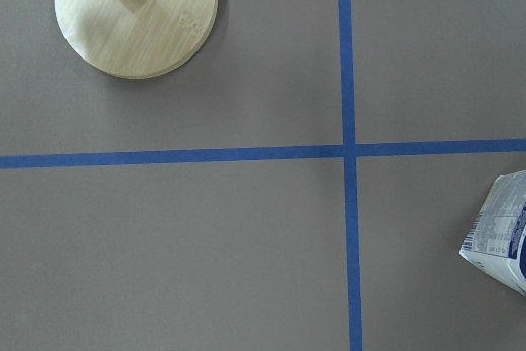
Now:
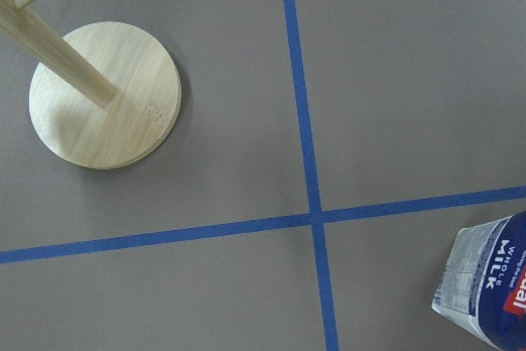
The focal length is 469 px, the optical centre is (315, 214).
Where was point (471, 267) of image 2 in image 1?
[514, 211]
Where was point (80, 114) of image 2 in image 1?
[108, 16]
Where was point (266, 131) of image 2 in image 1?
[304, 54]
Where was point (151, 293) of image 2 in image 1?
[173, 212]
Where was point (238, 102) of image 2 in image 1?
[277, 19]
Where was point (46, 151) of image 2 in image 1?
[71, 54]
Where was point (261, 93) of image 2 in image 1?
[302, 11]
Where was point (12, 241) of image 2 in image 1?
[32, 146]
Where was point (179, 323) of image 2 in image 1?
[200, 245]
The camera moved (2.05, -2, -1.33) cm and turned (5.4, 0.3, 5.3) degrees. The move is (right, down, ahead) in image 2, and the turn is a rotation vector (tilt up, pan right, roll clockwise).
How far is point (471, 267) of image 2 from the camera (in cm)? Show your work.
Match in image 1: (514, 211)
Lens distortion: small
Corrected for the turn = (514, 211) rotated by (-5.4, -0.3, -5.3) degrees = (512, 237)
Disparity in x = 512 - 471 = 41 px
Pixels from centre = 512 - 315 = 197 px
Depth = (focal length * move right - pixels from centre * move ahead) / disparity = (469 * 2.05 - 197 * (-1.33)) / 41 = (961.45 - (-262.01)) / 41 = 1223.46 / 41 = 29.8 cm
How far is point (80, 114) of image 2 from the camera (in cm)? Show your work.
Match in image 1: (108, 16)
Lens distortion: small
Corrected for the turn = (108, 16) rotated by (-5.4, -0.3, -5.3) degrees = (97, 85)
Disparity in y = 85 - 114 = -29 px
Pixels from centre = 85 - 214 = -129 px
Depth = (focal length * move down - pixels from centre * move ahead) / disparity = (469 * (-2) - (-129) * (-1.33)) / (-29) = (-938 - 171.57) / (-29) = -1109.57 / (-29) = 38.3 cm
